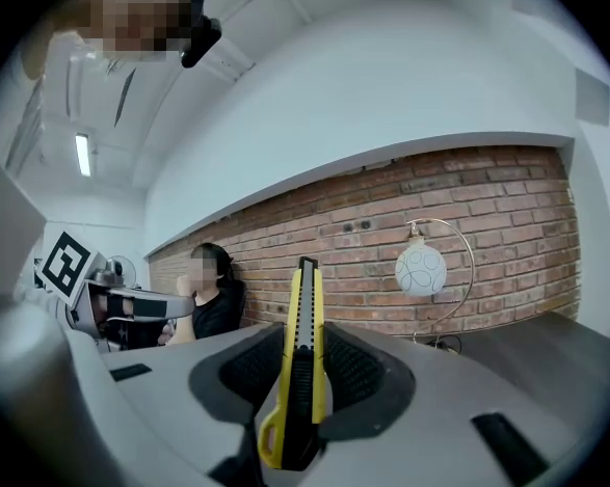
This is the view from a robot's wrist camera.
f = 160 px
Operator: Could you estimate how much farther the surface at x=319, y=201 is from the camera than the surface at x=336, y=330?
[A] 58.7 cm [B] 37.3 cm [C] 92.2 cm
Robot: A
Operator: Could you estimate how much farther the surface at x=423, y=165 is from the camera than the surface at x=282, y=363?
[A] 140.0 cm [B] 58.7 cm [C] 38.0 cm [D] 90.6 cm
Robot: C
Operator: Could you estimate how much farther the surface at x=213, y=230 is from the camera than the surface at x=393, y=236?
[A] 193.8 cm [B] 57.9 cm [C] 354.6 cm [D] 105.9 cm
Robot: B
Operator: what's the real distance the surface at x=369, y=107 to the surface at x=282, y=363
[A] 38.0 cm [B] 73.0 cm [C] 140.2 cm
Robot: B
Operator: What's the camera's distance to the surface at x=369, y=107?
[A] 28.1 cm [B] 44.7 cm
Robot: B
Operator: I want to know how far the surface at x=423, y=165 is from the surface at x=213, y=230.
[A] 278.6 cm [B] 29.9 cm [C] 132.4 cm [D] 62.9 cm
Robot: C
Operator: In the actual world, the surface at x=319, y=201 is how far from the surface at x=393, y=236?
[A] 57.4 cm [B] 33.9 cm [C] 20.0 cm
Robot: B
